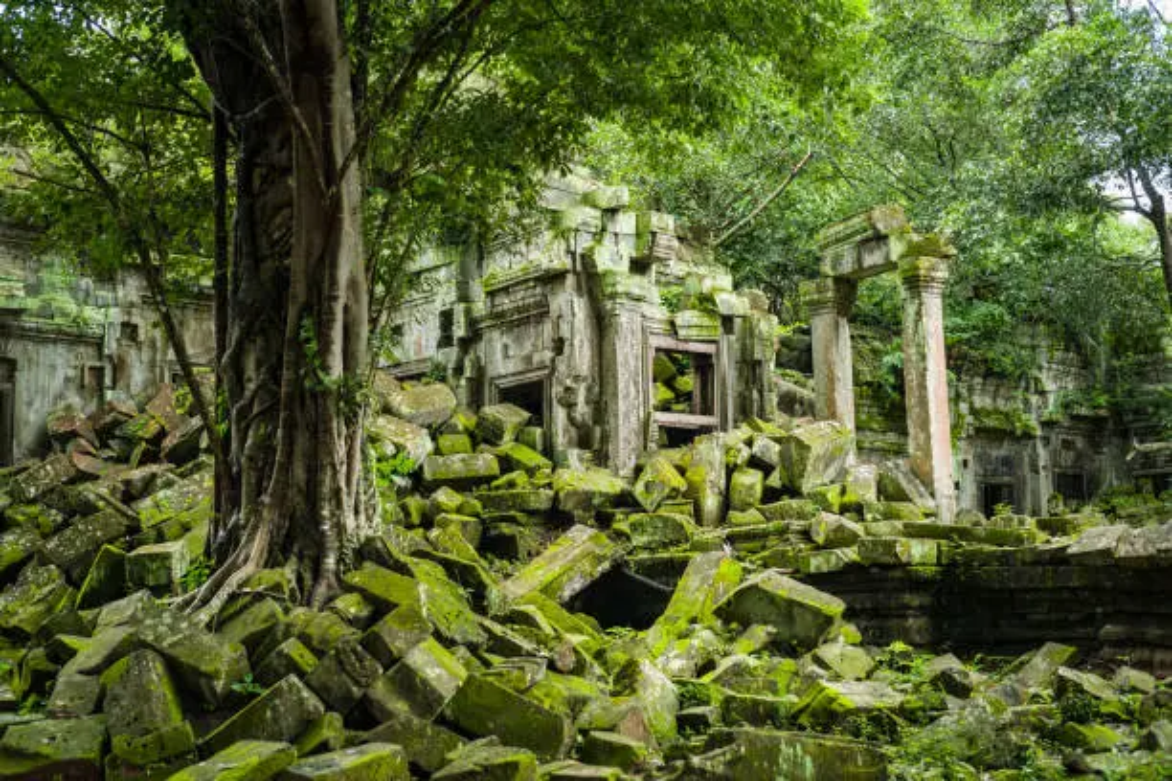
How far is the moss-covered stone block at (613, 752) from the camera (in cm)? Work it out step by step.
Endpoints: (581, 744), (648, 756)
Actual size ≈ 30.9 cm
Apparent size = √((648 − 581)² + (756 − 744)²) = 68 px
Focal length ≈ 1070 px
Distance from the camera = focal length × actual size ÷ apparent size = 1070 × 30.9 ÷ 68 = 486.2 cm
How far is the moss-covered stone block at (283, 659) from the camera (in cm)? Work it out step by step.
Endpoints: (262, 684), (308, 646)
Actual size ≈ 28.6 cm
Apparent size = √((308 − 262)² + (684 − 646)²) = 60 px
Distance from the camera = focal length × actual size ÷ apparent size = 1070 × 28.6 ÷ 60 = 510.0 cm
